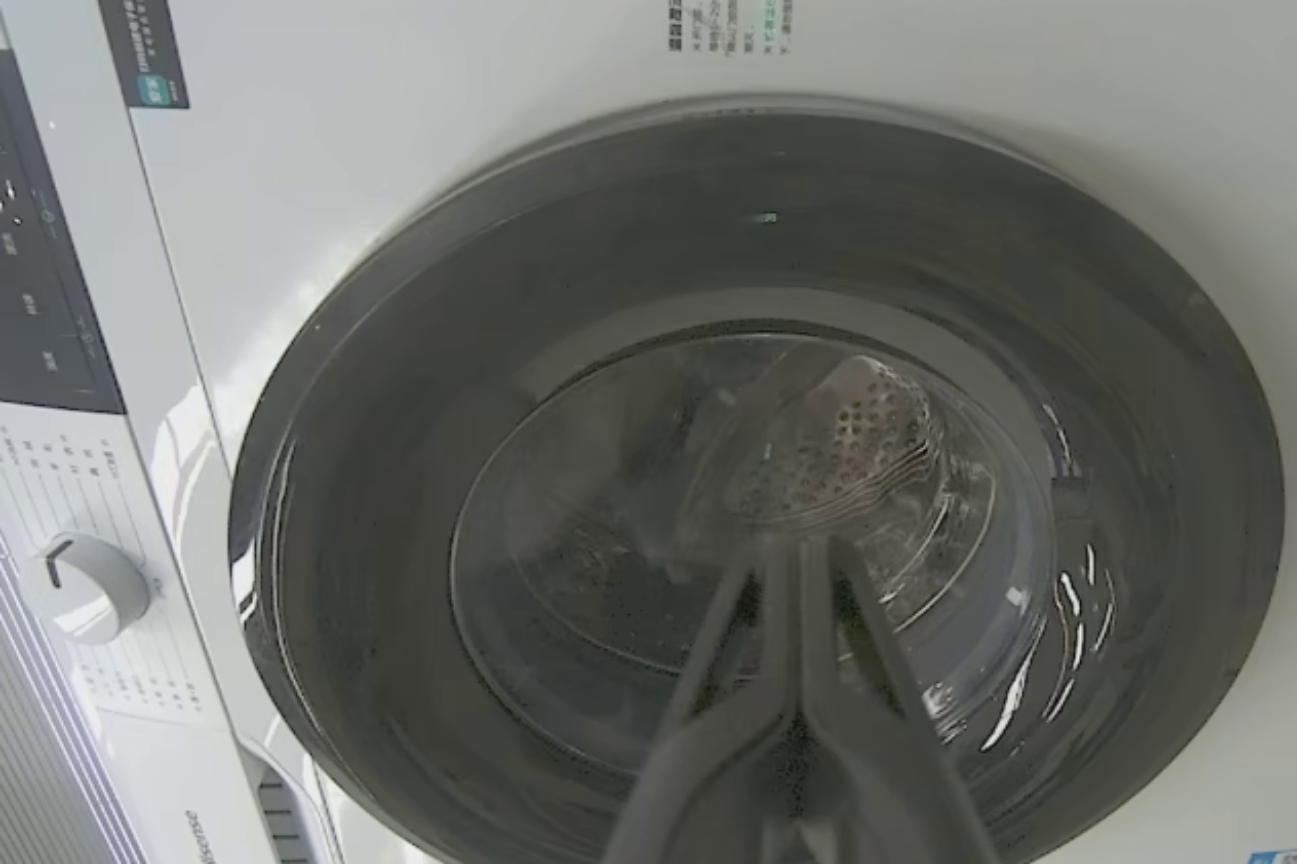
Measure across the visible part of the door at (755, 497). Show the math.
Actual size ≈ 45.6 cm
Edges: (226, 545), (1277, 451)
Size in the image = √((1277 − 226)² + (545 − 451)²) = 1055 px
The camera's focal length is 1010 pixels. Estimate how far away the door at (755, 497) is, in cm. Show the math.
Depth = focal length × actual size / size in the image = 1010 × 45.6 / 1055 = 43.7 cm
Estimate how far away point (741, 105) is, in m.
0.37
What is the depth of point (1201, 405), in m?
0.42
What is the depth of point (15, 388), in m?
0.45
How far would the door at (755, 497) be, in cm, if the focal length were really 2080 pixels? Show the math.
Depth = focal length × actual size / size in the image = 2080 × 45.6 / 1055 = 89.9 cm
